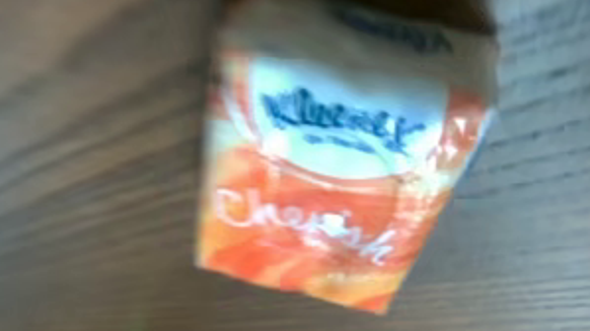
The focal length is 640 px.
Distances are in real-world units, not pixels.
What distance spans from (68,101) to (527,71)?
0.111 m

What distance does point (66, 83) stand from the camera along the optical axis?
16.1 centimetres

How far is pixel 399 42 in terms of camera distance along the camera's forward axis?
0.402 ft

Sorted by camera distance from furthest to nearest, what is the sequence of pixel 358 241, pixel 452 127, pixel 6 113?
1. pixel 6 113
2. pixel 358 241
3. pixel 452 127

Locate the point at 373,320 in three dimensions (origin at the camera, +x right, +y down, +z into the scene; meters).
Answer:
(0.027, 0.053, 0.216)

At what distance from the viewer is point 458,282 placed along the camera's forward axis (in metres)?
0.193

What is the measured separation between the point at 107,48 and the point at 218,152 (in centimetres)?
4.0

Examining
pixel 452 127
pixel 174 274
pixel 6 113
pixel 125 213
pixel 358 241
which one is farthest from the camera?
pixel 174 274

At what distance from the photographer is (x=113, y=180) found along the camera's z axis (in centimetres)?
18.6

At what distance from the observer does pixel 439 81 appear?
118mm

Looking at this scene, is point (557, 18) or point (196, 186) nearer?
point (557, 18)

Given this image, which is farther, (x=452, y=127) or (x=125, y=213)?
(x=125, y=213)

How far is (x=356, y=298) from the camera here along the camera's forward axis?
157mm

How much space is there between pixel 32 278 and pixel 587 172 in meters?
0.191

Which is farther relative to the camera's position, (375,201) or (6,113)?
(6,113)

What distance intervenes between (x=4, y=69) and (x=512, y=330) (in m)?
0.169

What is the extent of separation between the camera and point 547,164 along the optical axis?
0.502 feet

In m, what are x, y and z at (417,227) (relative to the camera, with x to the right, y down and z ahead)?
(0.026, 0.013, 0.137)

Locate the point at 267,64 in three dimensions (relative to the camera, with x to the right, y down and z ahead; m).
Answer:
(-0.005, -0.018, 0.119)

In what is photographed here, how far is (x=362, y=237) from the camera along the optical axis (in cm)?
14.1

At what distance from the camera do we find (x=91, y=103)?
0.541ft

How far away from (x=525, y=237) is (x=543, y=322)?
4.3 cm

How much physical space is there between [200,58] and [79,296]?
132mm
